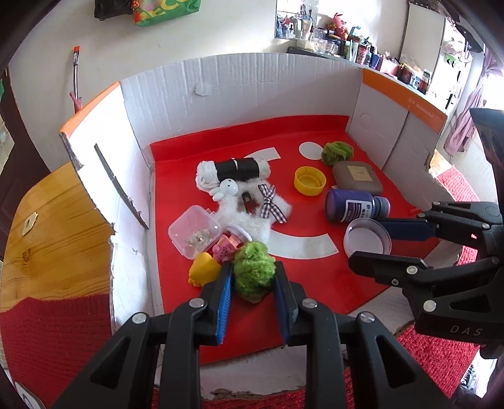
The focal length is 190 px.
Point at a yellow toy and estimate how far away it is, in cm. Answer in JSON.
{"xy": [203, 272], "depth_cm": 11.5}
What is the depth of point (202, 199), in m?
0.166
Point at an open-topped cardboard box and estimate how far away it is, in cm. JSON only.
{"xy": [258, 82], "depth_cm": 16.5}
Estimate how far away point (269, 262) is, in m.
0.109
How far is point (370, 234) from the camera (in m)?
0.136
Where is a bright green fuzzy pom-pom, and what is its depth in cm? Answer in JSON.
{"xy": [254, 272], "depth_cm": 10.3}
